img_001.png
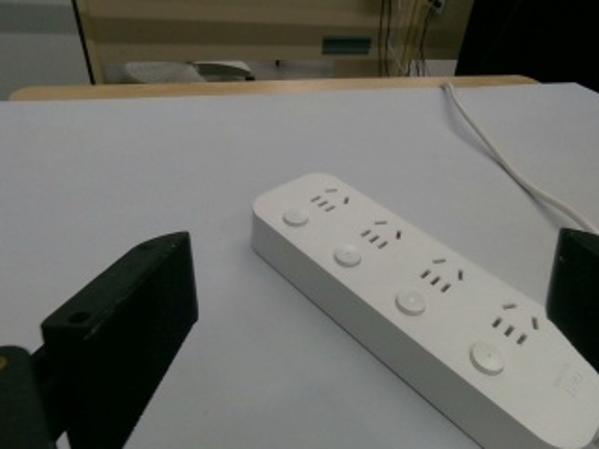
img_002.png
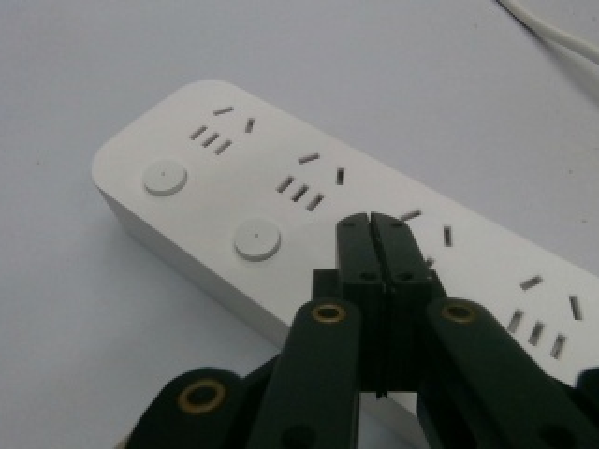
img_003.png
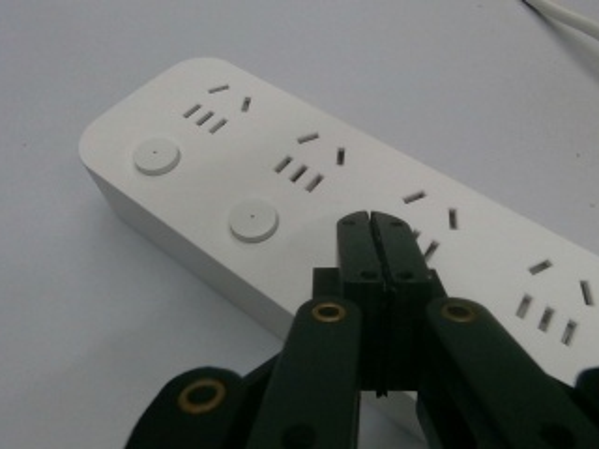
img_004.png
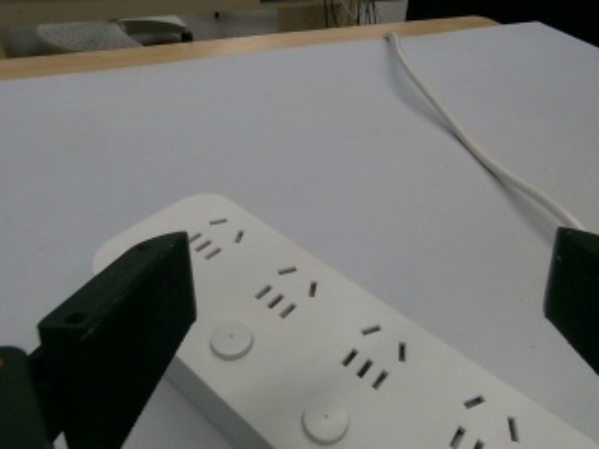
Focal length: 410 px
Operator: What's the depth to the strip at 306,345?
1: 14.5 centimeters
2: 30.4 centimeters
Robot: 1
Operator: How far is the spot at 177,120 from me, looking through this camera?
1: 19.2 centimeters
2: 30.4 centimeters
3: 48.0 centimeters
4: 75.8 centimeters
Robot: 2
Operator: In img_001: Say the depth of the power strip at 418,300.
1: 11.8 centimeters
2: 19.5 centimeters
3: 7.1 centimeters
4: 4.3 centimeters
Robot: 2
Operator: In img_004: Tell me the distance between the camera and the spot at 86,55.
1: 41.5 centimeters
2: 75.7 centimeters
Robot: 1
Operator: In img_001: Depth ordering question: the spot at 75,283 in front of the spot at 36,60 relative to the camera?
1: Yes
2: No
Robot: 1
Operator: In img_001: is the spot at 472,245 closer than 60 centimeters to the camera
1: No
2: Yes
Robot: 2
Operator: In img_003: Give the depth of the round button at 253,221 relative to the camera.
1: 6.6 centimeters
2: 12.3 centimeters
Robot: 2
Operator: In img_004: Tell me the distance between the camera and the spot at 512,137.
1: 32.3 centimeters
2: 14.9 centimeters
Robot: 1
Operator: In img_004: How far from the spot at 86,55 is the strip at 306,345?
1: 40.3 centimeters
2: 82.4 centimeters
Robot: 1
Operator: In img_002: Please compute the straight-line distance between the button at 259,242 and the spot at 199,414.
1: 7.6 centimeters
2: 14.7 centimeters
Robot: 1
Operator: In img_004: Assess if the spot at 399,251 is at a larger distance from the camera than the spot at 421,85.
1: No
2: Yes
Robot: 1
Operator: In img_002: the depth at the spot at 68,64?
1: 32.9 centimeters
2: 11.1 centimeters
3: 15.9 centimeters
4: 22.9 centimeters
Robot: 4
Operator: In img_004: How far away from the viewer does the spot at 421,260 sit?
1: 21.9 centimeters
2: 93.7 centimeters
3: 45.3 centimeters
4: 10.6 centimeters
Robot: 1
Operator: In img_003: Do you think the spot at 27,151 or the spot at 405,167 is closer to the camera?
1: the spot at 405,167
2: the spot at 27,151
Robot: 1
